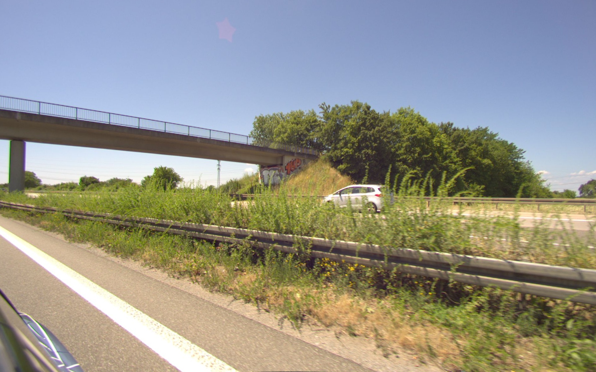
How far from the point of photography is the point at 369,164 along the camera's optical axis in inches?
1489

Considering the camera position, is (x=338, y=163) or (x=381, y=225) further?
(x=338, y=163)

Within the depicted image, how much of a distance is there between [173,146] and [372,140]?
22991 mm

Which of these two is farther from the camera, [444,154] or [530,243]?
[444,154]

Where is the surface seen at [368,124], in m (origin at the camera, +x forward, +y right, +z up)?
(38.37, 9.27, 7.27)

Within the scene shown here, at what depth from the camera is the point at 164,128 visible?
3051 centimetres

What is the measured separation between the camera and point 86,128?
26003mm

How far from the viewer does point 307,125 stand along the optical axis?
182 ft

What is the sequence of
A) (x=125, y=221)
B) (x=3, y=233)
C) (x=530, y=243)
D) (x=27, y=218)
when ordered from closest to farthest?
1. (x=530, y=243)
2. (x=125, y=221)
3. (x=3, y=233)
4. (x=27, y=218)

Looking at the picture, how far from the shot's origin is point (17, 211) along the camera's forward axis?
15830 millimetres

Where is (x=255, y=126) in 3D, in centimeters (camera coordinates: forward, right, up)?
(6072, -745, 1113)

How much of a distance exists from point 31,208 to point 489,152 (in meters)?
71.9

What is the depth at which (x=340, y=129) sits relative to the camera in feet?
131

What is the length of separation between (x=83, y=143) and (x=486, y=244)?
3237 cm

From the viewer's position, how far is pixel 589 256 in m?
2.81

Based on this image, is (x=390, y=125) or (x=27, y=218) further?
(x=390, y=125)

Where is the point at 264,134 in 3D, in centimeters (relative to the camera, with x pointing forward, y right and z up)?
(6130, -565, 982)

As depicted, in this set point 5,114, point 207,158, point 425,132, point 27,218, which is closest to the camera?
point 27,218

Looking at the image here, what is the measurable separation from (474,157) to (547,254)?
207 feet

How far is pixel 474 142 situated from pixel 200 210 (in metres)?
68.5

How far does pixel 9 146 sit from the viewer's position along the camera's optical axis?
25.1 meters

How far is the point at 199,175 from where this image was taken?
709cm

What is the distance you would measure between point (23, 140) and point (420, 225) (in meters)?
32.5
